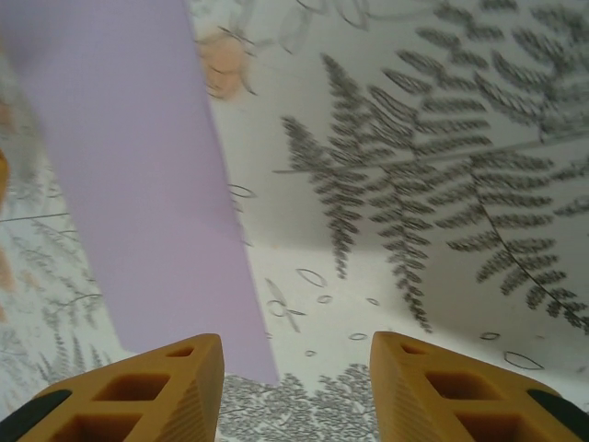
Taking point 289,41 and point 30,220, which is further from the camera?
point 30,220

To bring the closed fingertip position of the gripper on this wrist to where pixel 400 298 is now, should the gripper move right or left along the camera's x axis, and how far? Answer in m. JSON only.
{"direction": "right", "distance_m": 0.029}

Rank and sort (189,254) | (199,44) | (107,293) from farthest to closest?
(107,293), (189,254), (199,44)

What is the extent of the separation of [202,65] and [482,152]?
8.1 centimetres

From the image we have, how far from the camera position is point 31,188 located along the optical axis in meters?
0.18

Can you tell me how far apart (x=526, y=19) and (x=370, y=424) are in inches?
4.81

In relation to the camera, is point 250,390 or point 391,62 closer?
point 391,62

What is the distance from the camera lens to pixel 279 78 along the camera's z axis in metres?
0.10

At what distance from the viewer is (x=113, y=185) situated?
148 mm

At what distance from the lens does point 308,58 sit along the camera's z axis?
3.59 inches

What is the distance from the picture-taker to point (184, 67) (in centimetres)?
11.1

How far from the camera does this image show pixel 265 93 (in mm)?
100

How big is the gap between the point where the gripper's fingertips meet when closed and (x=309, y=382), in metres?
0.04

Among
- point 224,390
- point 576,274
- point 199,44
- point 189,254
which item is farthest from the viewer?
point 224,390

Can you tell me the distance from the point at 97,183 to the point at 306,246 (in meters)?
0.10

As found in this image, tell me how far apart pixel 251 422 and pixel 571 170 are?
0.15m

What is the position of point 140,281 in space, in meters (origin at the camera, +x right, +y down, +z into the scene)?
(-0.070, 0.027, 0.163)

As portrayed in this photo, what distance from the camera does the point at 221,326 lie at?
145 millimetres

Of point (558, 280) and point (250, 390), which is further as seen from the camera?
point (250, 390)

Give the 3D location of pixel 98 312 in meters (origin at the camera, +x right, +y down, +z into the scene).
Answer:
(-0.105, 0.049, 0.192)

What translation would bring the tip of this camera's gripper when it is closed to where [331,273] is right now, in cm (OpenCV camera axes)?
(1.0, -1.8, 1.6)

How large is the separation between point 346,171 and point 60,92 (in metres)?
0.12

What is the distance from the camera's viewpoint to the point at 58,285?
0.21 m

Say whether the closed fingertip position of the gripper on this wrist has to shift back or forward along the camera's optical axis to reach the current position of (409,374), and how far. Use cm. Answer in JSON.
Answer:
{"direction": "back", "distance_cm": 2.4}

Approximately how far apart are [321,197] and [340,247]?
1.6cm

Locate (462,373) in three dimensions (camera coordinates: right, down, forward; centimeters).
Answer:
(3.3, 3.0, 7.1)

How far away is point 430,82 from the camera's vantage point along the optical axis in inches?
3.14
